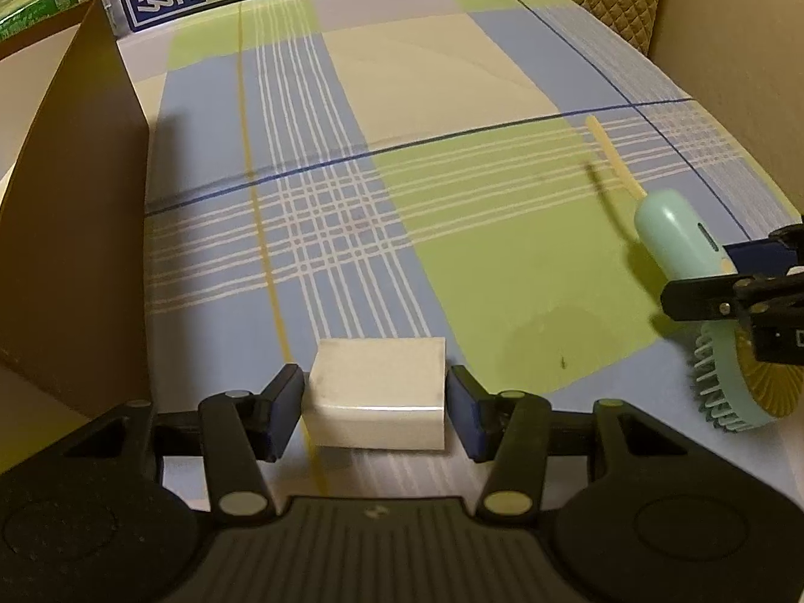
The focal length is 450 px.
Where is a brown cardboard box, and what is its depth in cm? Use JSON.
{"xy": [51, 350], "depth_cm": 11.4}
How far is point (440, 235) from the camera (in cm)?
24.1
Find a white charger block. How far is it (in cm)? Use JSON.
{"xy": [372, 391], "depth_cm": 14.8}
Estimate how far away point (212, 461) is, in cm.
7.1
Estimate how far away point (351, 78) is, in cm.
33.0
